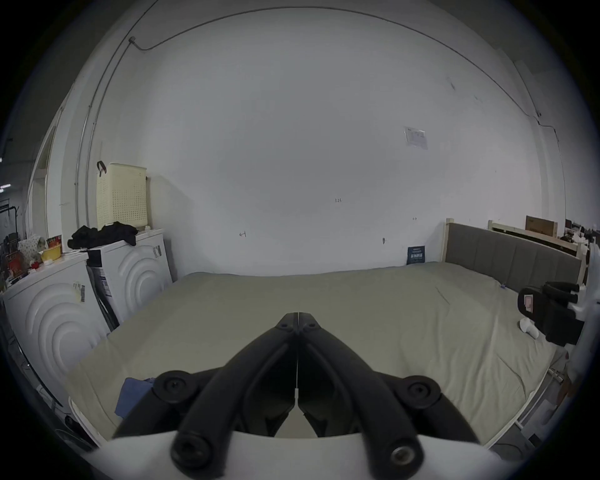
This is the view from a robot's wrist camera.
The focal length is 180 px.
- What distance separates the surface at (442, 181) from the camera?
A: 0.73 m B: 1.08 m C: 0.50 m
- B: 1.08 m
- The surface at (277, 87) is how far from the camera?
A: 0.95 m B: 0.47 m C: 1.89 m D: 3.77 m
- A: 0.95 m
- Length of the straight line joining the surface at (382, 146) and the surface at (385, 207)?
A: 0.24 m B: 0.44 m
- B: 0.44 m
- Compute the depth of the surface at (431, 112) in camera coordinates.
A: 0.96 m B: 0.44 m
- A: 0.96 m
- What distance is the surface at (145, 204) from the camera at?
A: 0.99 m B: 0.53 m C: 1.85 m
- A: 0.99 m
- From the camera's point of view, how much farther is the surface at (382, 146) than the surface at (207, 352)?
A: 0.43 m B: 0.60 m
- B: 0.60 m
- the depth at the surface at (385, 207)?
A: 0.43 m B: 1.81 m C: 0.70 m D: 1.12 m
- D: 1.12 m
